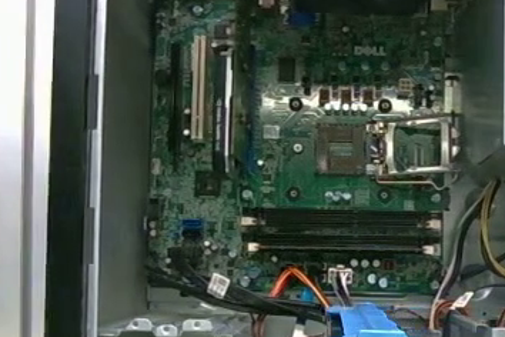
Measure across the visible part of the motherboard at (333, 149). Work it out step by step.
Physical size ≈ 24.5 cm
Opposite edges: (153, 140), (452, 155)
Size in pixels = √((452 − 153)² + (155 − 140)²) = 299 px
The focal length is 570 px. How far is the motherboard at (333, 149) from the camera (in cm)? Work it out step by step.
Distance = focal length × physical size / size in pixels = 570 × 24.5 / 299 = 46.7 cm
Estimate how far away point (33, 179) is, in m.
0.489
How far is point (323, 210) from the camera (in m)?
0.465
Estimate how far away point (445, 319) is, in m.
0.406
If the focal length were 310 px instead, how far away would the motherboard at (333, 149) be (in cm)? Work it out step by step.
Distance = focal length × physical size / size in pixels = 310 × 24.5 / 299 = 25.4 cm
